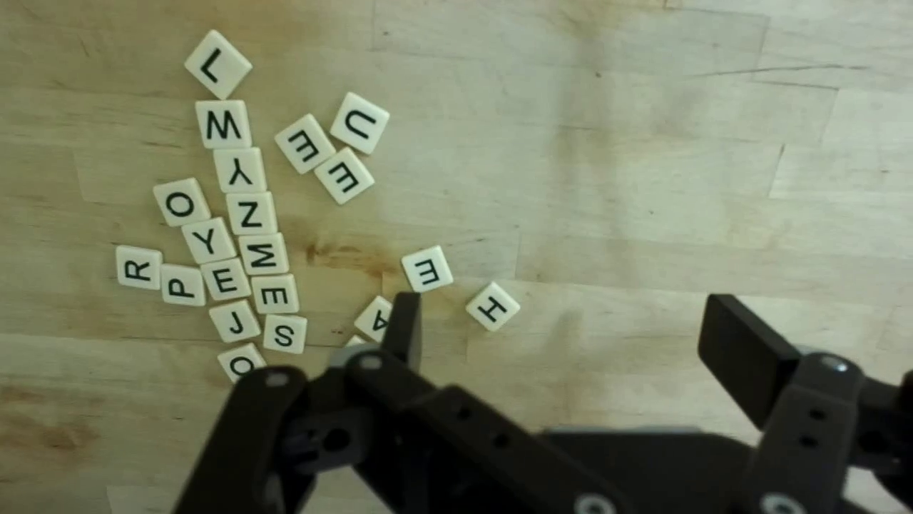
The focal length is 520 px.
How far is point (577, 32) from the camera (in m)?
0.200
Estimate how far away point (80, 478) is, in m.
0.287
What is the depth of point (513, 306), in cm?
24.3
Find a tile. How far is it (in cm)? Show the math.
Position in the image: (182, 204)
Endpoints: (159, 207), (204, 196)
Size in pixels = √((204 − 159)² + (207 − 196)²) = 46 px
Physical size ≈ 2.0 cm
Distance from the camera = focal length × physical size ÷ size in pixels = 520 × 2.0 ÷ 46 = 22.6 cm
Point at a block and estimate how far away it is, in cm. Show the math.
Position in the image: (359, 123)
Endpoints: (338, 112), (381, 134)
Size in pixels = √((381 − 338)² + (134 − 112)²) = 48 px
Physical size ≈ 1.9 cm
Distance from the camera = focal length × physical size ÷ size in pixels = 520 × 1.9 ÷ 48 = 20.6 cm
